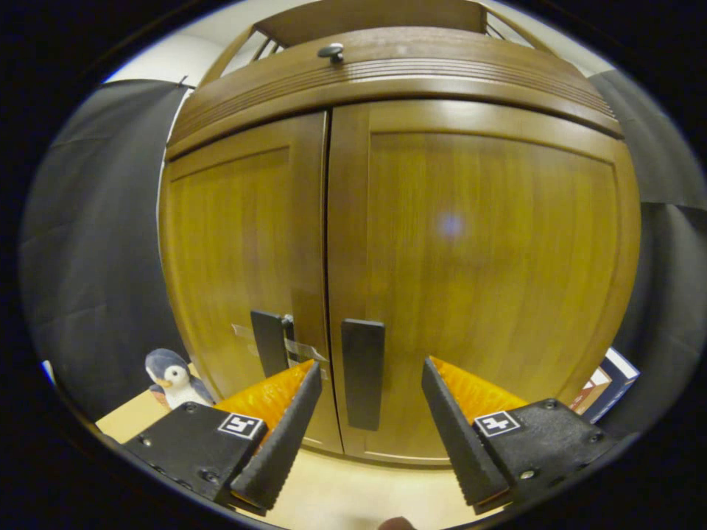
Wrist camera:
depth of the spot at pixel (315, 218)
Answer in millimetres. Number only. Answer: 182
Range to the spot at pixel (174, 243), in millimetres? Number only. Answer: 250
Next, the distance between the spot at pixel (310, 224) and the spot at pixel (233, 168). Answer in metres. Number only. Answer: 0.111
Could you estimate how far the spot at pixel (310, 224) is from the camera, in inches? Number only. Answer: 7.3
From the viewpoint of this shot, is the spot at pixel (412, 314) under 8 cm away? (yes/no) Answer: no
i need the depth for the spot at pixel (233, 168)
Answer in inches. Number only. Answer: 7.7
